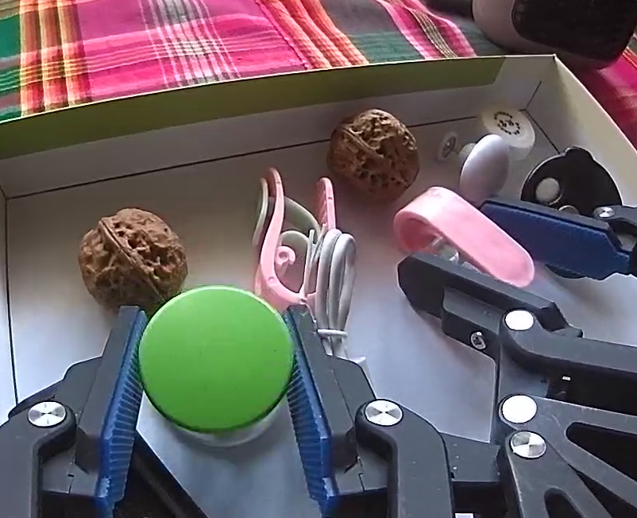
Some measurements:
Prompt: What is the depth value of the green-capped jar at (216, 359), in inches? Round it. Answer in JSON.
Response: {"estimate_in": 4}

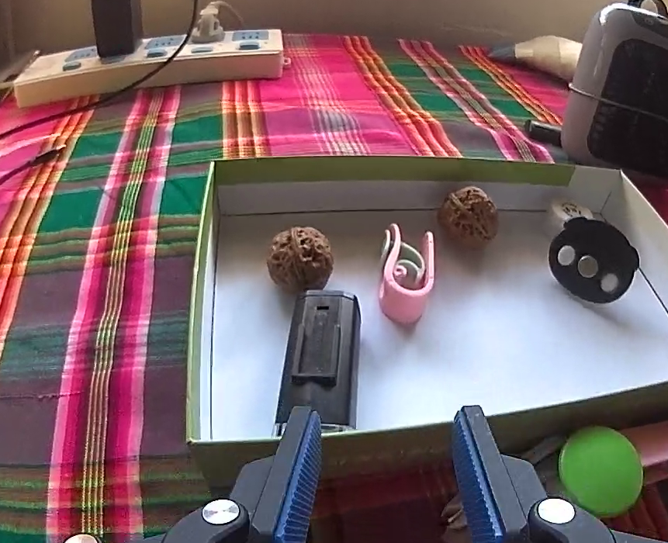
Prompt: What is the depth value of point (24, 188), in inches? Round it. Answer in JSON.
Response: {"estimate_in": 10}

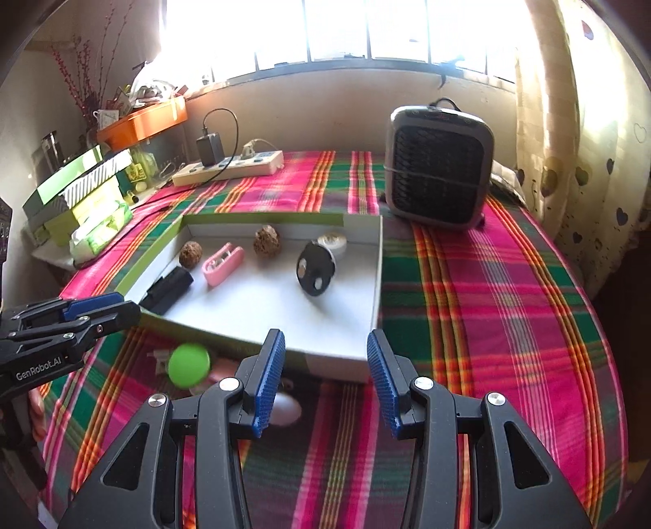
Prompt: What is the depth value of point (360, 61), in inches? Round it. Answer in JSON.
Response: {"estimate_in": 16}

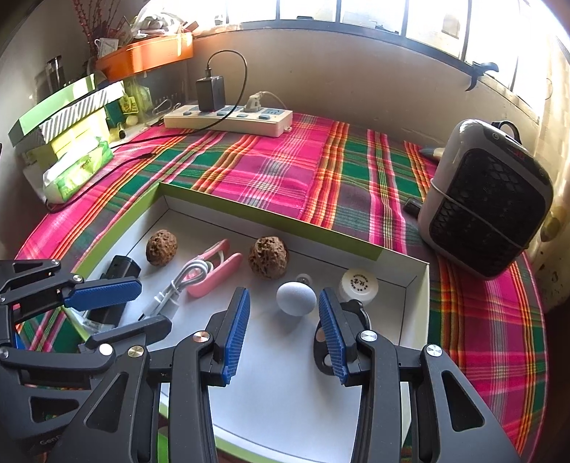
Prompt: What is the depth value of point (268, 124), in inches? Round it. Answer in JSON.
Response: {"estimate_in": 13}

